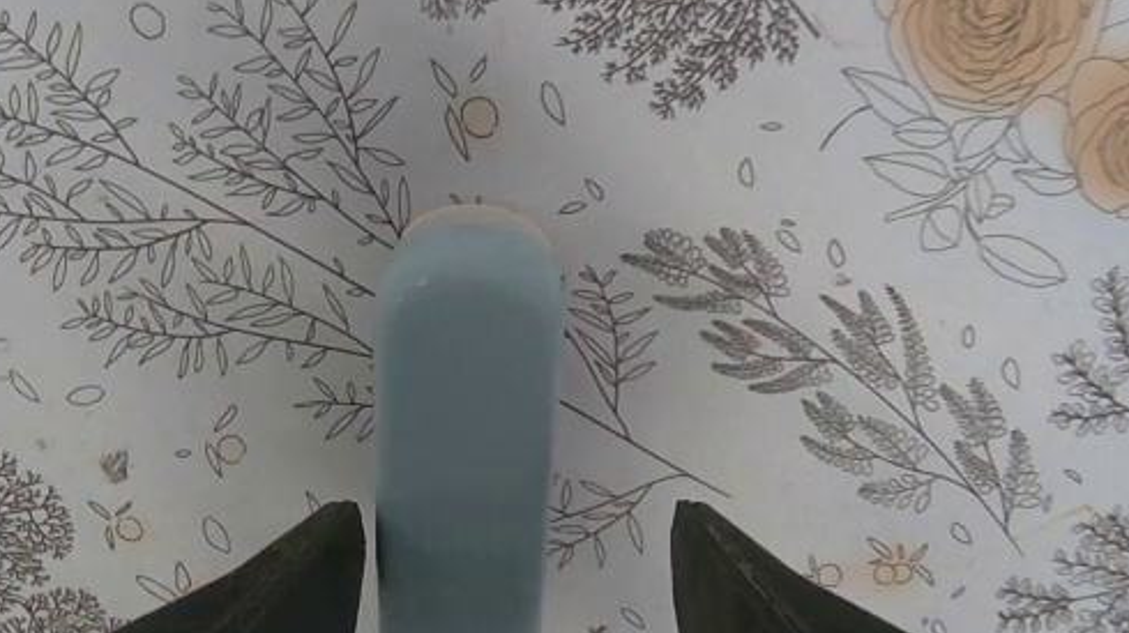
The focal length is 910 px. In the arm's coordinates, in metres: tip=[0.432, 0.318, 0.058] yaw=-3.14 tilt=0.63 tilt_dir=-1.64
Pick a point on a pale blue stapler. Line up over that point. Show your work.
Pale blue stapler: at (464, 512)
Where the gripper would land: (515, 519)
Offset right in the picture ≈ -0.008 m
Offset up in the picture ≈ 0.003 m
Picture right, in the arm's axes = (cos(yaw), sin(yaw)) = (cos(-3.14), sin(-3.14)) = (-1.000, -0.002)
Picture up, in the arm's axes = (-sin(yaw), cos(yaw)) = (0.002, -1.000)
Move = offset right × picture right + offset up × picture up = -0.008 × (-1.000, -0.002) + 0.003 × (0.002, -1.000) = (0.008, -0.003) m
Goal = tip + move = (0.432, 0.318) + (0.008, -0.003) = (0.440, 0.315) m
Distance to move = √(0.008² + (-0.003)²) = 0.009 m
Lined up before moving (within 0.02 m)? 0.009 < 0.02, so yes
